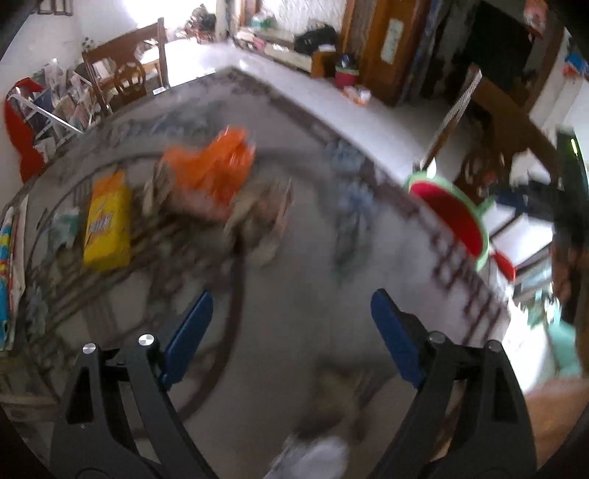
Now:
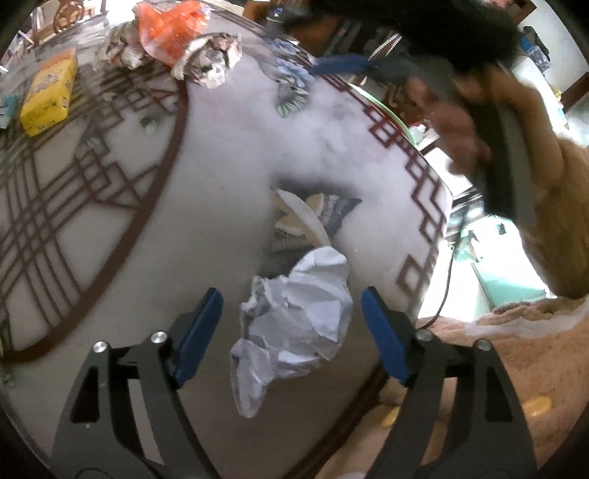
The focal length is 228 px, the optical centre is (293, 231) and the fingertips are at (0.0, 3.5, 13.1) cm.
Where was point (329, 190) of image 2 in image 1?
[372, 364]
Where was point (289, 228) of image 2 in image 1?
[326, 403]
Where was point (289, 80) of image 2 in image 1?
[350, 222]
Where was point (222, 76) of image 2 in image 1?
[273, 249]
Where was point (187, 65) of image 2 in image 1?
[236, 229]
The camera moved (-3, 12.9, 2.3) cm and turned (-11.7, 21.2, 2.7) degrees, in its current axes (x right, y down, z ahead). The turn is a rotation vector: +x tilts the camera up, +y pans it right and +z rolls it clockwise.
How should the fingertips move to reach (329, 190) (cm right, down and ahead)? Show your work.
Match in image 1: (372, 364)
Lens distortion: too large to triangulate
Estimated depth ~ 20.7 cm
Right of the camera ~ 3.4 cm
Down from the camera ~ -3.8 cm
Offset = (right, down, depth) - fingertips = (3.4, -3.8, 20.7) - (0.0, 3.5, 13.1) = (3.4, -7.3, 7.6) cm
If I closed now, would that point be between the fingertips? no
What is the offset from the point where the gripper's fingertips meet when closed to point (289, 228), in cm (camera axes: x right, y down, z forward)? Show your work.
Match in image 1: (326, 403)
Lens distortion: too large to triangulate
Estimated depth ~ 17.7 cm
Right of the camera = (x - centre x) * depth / focal length = (289 - 293) * 17.7 / 228 = -0.3 cm
Down from the camera = (y - centre y) * depth / focal length = (228 - 231) * 17.7 / 228 = -0.2 cm
Offset = (right, down, depth) - fingertips = (-0.3, -0.2, 17.7) - (0.0, 3.5, 13.1) = (-0.3, -3.7, 4.6) cm
If I closed now, would that point be between the fingertips? no
